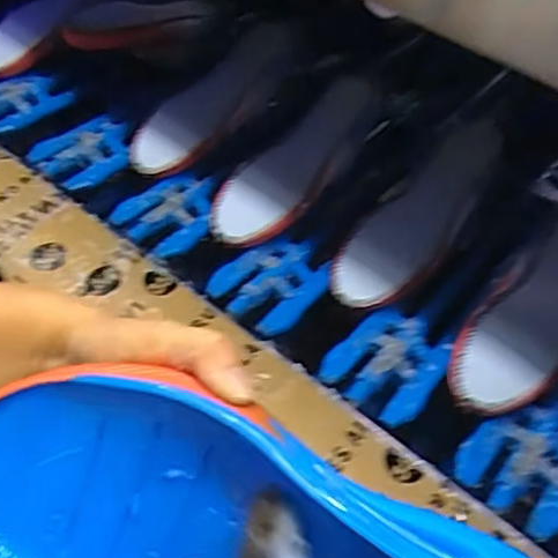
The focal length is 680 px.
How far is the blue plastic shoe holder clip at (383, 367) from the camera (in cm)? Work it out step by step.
Edge pixels: (334, 347), (425, 406)
Actual span ≈ 10.3 cm
Span in pixels = √((425 − 334)² + (406 − 347)²) = 108 px
Depth = focal length × actual span / span in pixels = 680 × 10.3 / 108 = 64.9 cm
